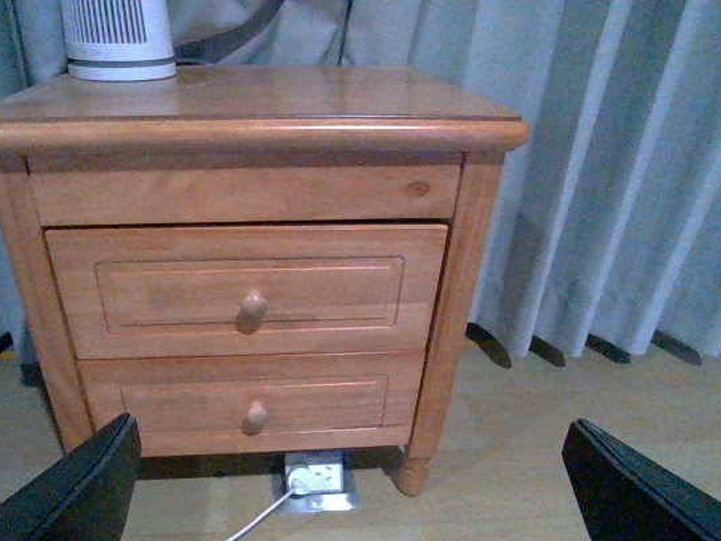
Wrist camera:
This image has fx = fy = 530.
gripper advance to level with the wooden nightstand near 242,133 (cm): 35
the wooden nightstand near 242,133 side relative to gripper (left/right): left
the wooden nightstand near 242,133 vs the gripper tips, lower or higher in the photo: higher
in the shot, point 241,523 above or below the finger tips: below
